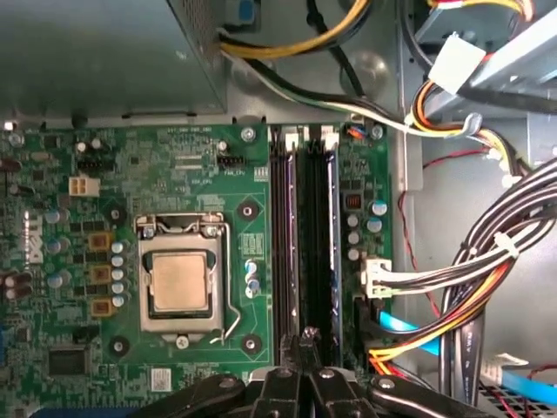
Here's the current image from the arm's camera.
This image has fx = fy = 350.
Guess how far pixel (409, 383) is from the lens. (in millimeters) 96mm
Guess how far the motherboard at pixel (104, 182) is from the lens. (in millimeters) 196mm
Guess how far the processor socket at pixel (180, 283) is from the lens. (in millimeters) 190mm
Guess how far pixel (209, 115) is from the lens. (in millimeters) 205mm
Guess how far pixel (159, 179) is from the lens. (in millimeters) 196mm
Guess how far pixel (36, 140) is from the lens. (in millimeters) 197mm
Give the depth of pixel (289, 264) relative to the camera. (in millimeters) 190mm
